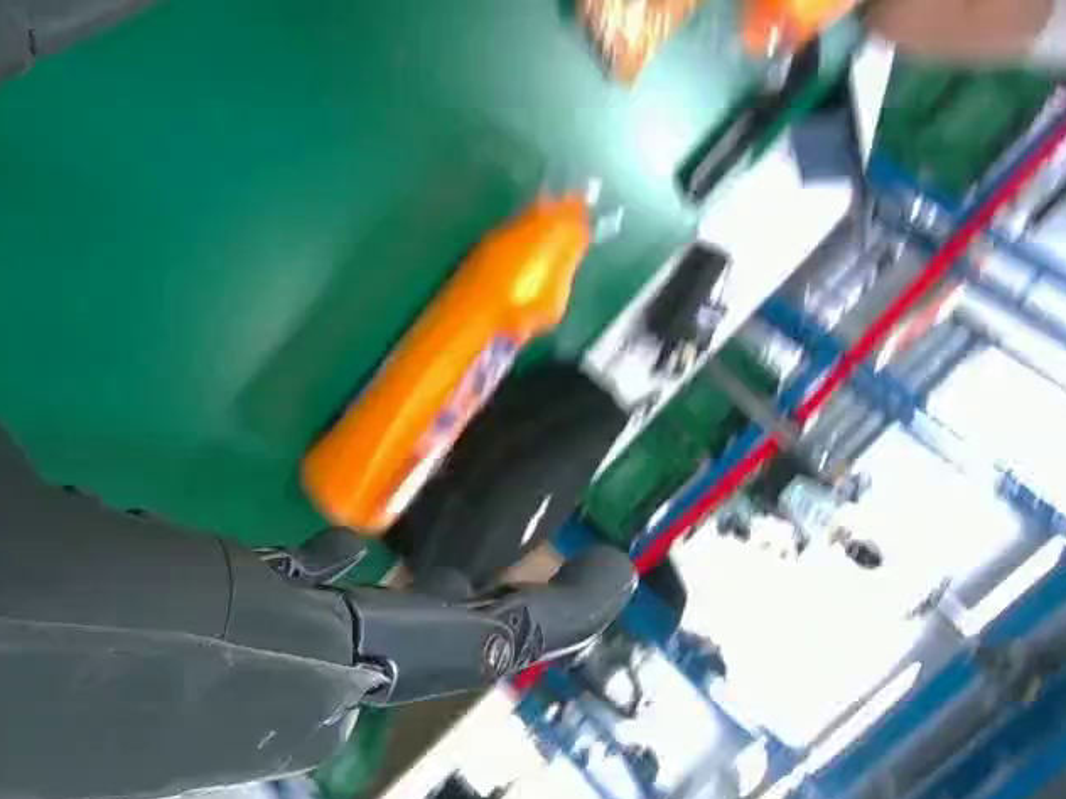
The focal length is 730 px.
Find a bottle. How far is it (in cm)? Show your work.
Location: (500, 302)
Endpoints: (326, 514), (586, 200)
Size in the image = sqrt((586 - 326)**2 + (514 - 200)**2) = 408 px
Real size ~ 28.4 cm
Distance = focal length * real size / size in the image = 730 * 28.4 / 408 = 50.8 cm
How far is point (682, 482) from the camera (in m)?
2.42
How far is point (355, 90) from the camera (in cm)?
34.8
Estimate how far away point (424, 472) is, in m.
0.54
